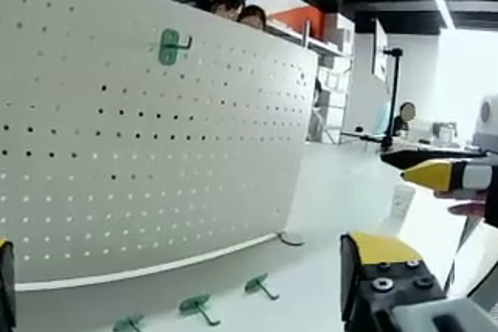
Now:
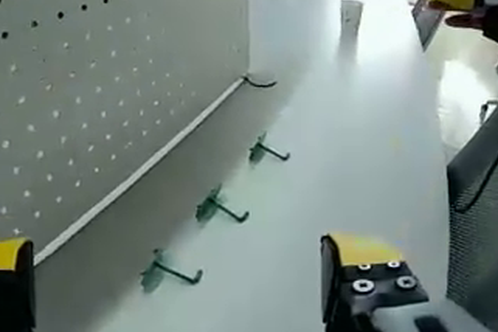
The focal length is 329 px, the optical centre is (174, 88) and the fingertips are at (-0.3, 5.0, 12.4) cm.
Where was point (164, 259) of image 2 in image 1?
[139, 323]
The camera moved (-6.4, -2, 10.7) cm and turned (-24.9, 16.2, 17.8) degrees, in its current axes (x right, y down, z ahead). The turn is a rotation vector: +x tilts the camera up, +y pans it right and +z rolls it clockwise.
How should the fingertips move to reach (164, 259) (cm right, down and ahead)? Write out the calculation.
Match in image 1: (139, 323)
Lens distortion: too large to triangulate
Depth by eye ≈ 26.7 cm
Right of the camera ≈ -0.9 cm
Down from the camera ≈ 15.3 cm
From the fingertips = (right, down, depth) - fingertips = (-0.9, 15.3, 26.7) - (-0.3, 5.0, 12.4) = (-0.6, 10.3, 14.3) cm
Between the fingers? no
